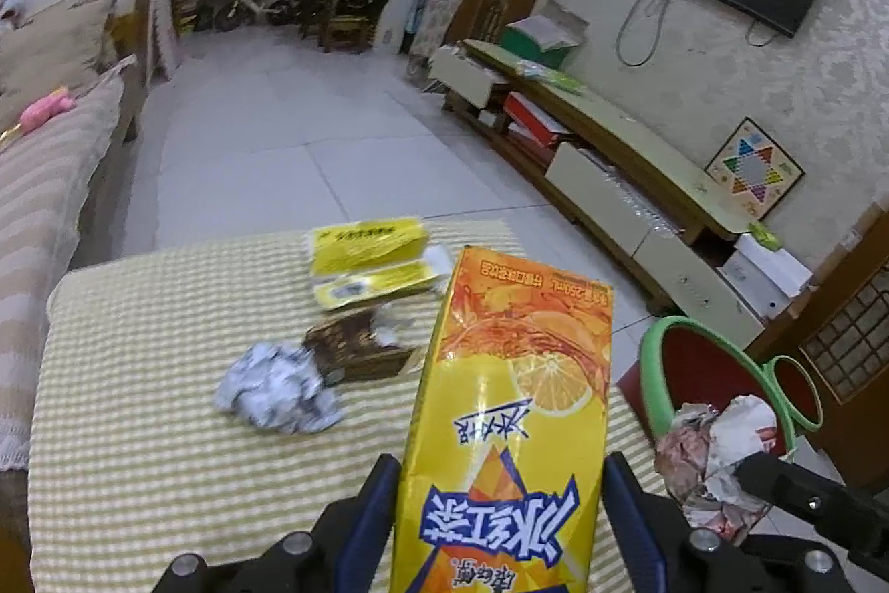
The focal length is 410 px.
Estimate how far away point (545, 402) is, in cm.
11.6
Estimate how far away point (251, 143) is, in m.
1.214
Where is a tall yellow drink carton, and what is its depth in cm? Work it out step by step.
Pixel: (506, 472)
Edges: (403, 460), (600, 487)
Apparent span = sqrt((600 - 403)**2 + (487 - 460)**2) = 199 px
True span ~ 5.4 cm
Distance = focal length * true span / apparent span = 410 * 5.4 / 199 = 11.1 cm
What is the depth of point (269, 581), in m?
0.060
